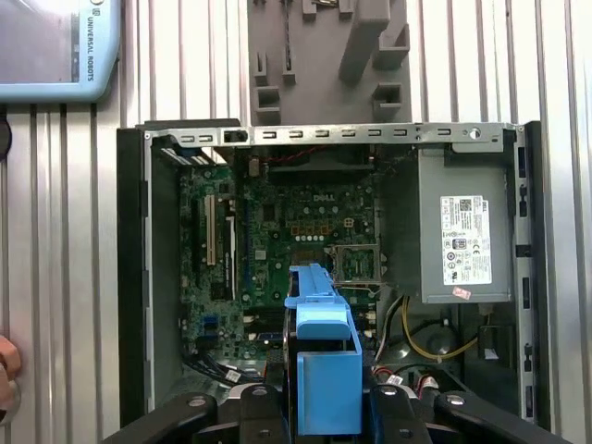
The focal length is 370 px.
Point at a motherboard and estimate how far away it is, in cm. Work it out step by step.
Location: (250, 227)
Edges: (181, 262), (384, 262)
Span in pixels = 384 − 181 = 203 px
Real span ≈ 24.8 cm
Distance = focal length × real span ÷ span in pixels = 370 × 24.8 ÷ 203 = 45.2 cm
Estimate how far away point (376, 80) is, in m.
0.477
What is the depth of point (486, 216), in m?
0.320
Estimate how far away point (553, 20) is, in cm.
48.8
